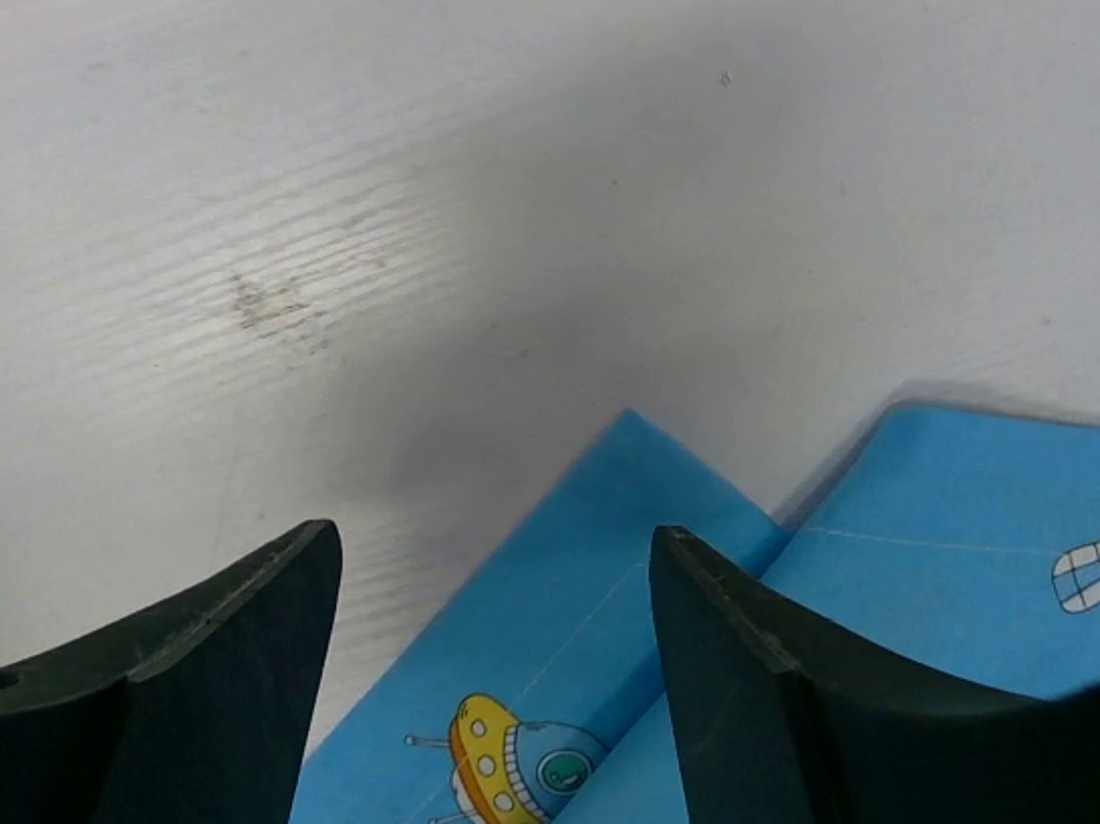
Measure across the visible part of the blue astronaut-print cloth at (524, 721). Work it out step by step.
Real span: about 5.9 cm
Opposite edges: (425, 632), (591, 782)
Span in pixels = sqrt((591 - 425)^2 + (782 - 632)^2) = 224 px
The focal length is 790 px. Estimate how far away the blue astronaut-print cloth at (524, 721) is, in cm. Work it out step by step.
Distance from the camera = focal length * real span / span in pixels = 790 * 5.9 / 224 = 20.8 cm
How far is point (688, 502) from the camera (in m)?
0.185
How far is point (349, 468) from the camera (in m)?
0.180
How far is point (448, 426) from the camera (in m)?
0.178
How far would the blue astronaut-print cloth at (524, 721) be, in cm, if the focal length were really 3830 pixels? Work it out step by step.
Distance from the camera = focal length * real span / span in pixels = 3830 * 5.9 / 224 = 100.9 cm
